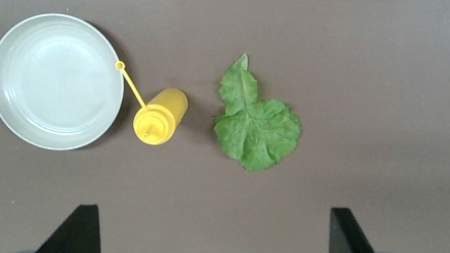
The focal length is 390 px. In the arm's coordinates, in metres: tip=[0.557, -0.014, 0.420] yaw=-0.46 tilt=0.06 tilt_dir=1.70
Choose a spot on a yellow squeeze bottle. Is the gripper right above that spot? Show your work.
Yellow squeeze bottle: at (158, 117)
Spot straight below the gripper: (243, 96)
Offset right in the picture ≈ -0.089 m
Offset up in the picture ≈ -0.006 m
Picture right, in the arm's axes = (cos(yaw), sin(yaw)) = (cos(-0.46), sin(-0.46)) = (0.896, -0.444)
Picture up, in the arm's axes = (-sin(yaw), cos(yaw)) = (0.444, 0.896)
Move = offset right × picture right + offset up × picture up = -0.089 × (0.896, -0.444) + (-0.006) × (0.444, 0.896) = (-0.082, 0.034) m
Goal = tip + move = (0.557, -0.014) + (-0.082, 0.034) = (0.475, 0.020) m
Length of the move = √((-0.082)² + 0.034²) = 0.089 m
Lined up (within 0.02 m)? 0.089 ≥ 0.02, so no
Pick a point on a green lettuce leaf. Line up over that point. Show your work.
Green lettuce leaf: at (258, 132)
Spot straight below the gripper: (243, 96)
Offset right in the picture ≈ 0.022 m
Offset up in the picture ≈ -0.053 m
Picture right, in the arm's axes = (cos(yaw), sin(yaw)) = (cos(-0.46), sin(-0.46)) = (0.896, -0.444)
Picture up, in the arm's axes = (-sin(yaw), cos(yaw)) = (0.444, 0.896)
Move = offset right × picture right + offset up × picture up = 0.022 × (0.896, -0.444) + (-0.053) × (0.444, 0.896) = (-0.004, -0.057) m
Goal = tip + move = (0.557, -0.014) + (-0.004, -0.057) = (0.553, -0.071) m
Length of the move = √((-0.004)² + (-0.057)²) = 0.057 m
Lined up to begin with (within 0.02 m)? 0.057 ≥ 0.02, so no
